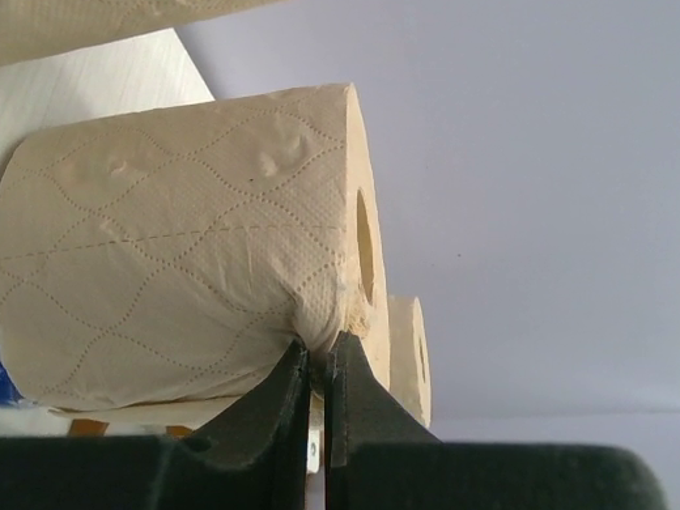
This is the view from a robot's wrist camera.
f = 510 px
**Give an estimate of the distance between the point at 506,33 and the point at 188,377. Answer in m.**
0.278

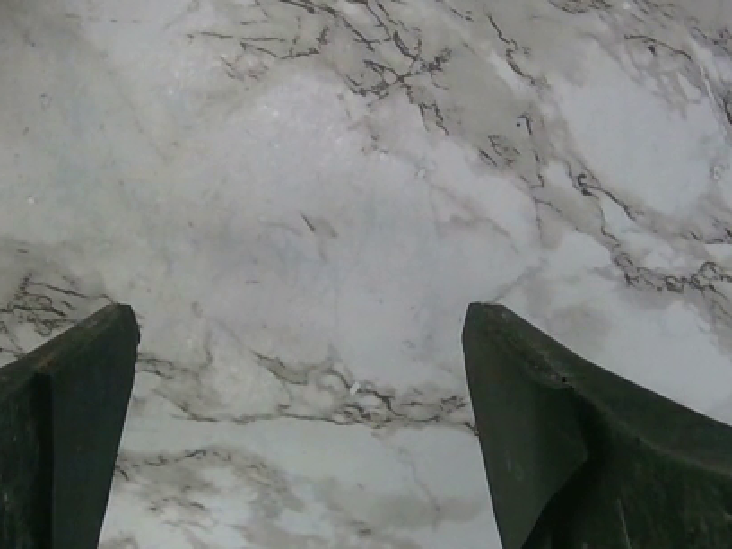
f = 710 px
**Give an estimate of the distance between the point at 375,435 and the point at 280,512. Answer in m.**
0.044

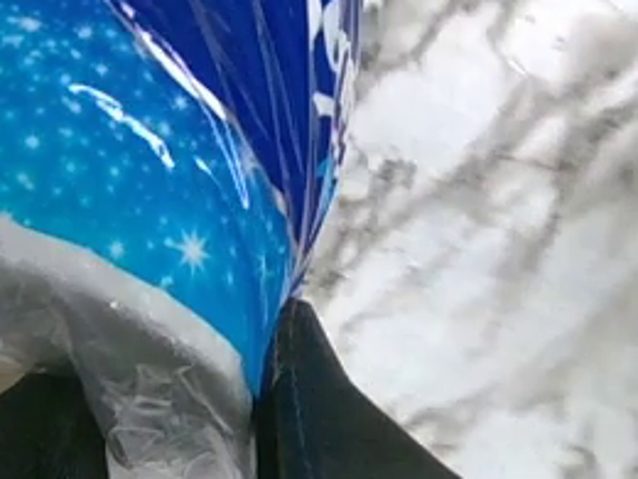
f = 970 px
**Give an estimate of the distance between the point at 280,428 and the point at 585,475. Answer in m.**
0.304

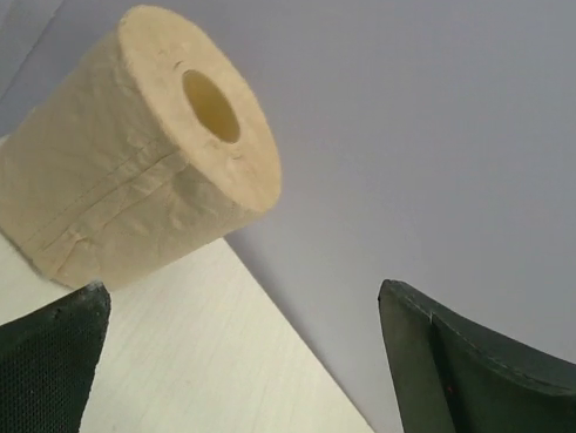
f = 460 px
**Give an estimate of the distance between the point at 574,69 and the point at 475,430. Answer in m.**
0.294

